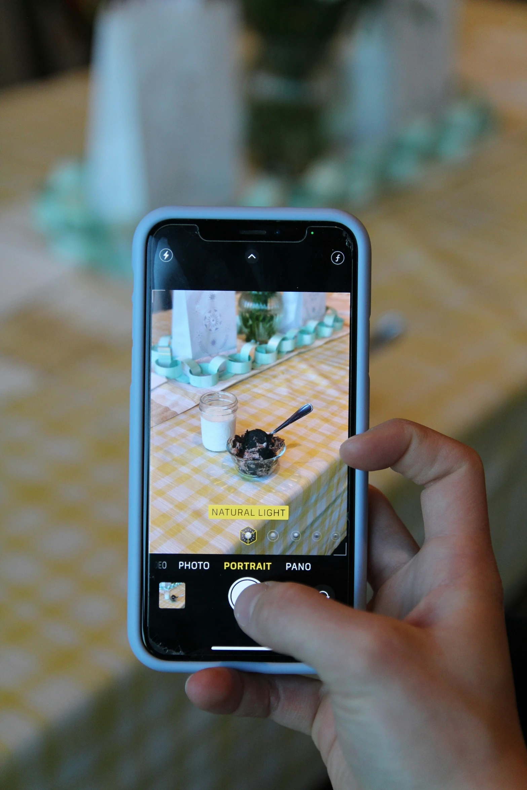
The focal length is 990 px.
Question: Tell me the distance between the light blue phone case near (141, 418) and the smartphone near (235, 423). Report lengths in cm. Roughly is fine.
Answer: about 3 centimetres

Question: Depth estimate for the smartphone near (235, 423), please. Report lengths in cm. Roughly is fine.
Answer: about 32 centimetres

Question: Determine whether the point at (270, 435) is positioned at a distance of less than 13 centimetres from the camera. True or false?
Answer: false

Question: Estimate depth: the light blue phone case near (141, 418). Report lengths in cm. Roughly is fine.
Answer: about 32 centimetres

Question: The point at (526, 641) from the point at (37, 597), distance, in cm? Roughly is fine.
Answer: about 19 centimetres

